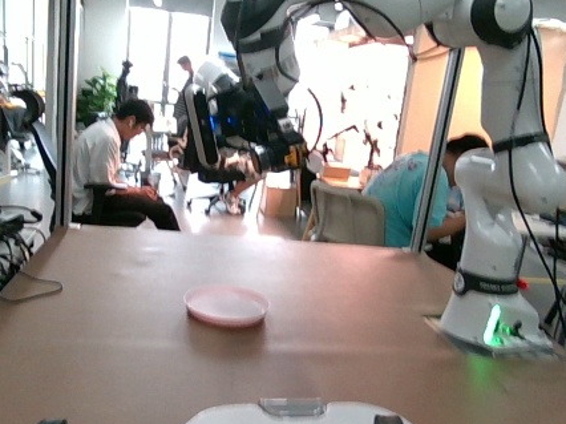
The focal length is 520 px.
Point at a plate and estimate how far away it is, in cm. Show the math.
Position in the image: (230, 306)
Opposite edges: (186, 307), (267, 307)
Apparent size = 267 − 186 = 81 px
Actual size ≈ 17.5 cm
Distance from the camera = focal length × actual size / apparent size = 520 × 17.5 / 81 = 112.3 cm
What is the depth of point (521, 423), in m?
0.799
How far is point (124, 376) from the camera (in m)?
0.805
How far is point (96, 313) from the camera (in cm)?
102.0
